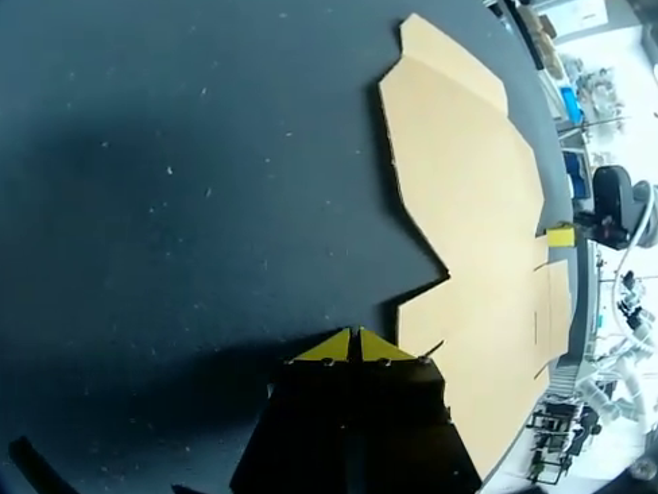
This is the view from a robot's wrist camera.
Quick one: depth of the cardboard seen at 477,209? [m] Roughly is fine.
0.18

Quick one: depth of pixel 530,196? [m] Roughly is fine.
0.26

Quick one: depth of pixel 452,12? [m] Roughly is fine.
0.21

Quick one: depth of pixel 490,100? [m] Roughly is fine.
0.22

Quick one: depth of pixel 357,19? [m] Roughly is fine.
0.13

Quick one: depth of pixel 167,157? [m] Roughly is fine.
0.08

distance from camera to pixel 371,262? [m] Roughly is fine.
0.12

